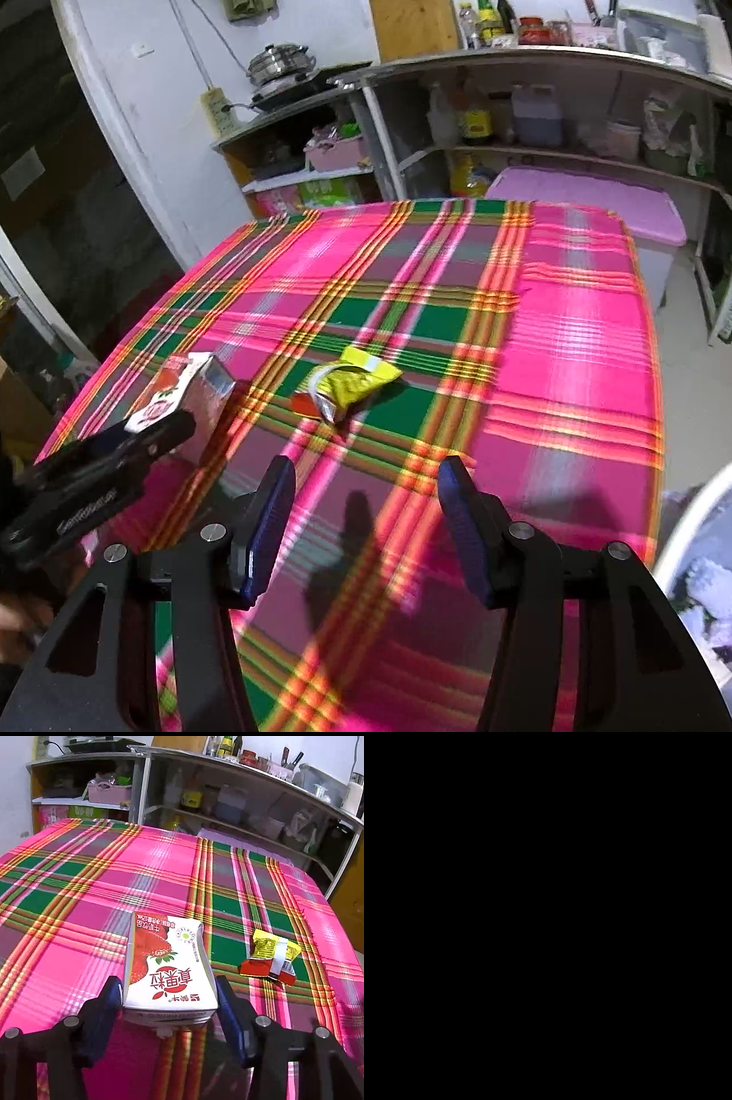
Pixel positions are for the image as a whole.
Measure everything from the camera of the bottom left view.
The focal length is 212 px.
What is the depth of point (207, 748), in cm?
88.7
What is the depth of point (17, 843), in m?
0.971
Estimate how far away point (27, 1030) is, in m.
0.108
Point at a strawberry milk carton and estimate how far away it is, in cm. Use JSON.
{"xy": [171, 970], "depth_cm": 11.3}
